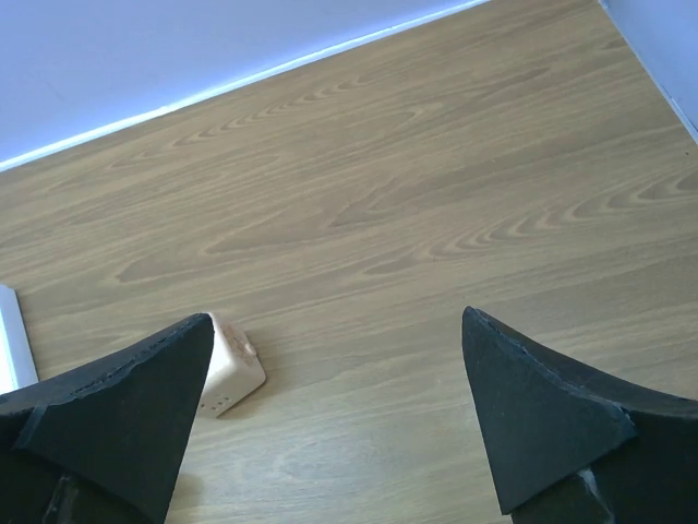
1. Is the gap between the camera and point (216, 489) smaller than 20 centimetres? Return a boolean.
False
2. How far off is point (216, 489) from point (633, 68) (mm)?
Looks like 508 millimetres.
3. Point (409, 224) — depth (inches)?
15.1 inches from the camera.
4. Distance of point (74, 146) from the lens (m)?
That's 0.592 metres.
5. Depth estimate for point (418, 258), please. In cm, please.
Depth: 36.6 centimetres.
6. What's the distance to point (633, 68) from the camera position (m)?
Somewhere near 0.390 metres.
